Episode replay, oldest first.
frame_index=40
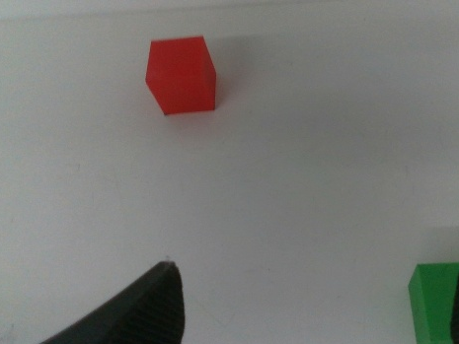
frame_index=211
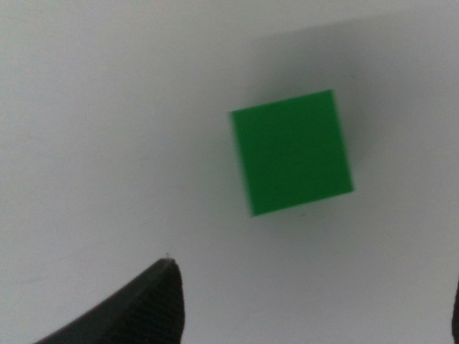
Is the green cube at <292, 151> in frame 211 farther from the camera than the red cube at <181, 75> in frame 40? nope
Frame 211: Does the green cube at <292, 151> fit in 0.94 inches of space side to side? nope
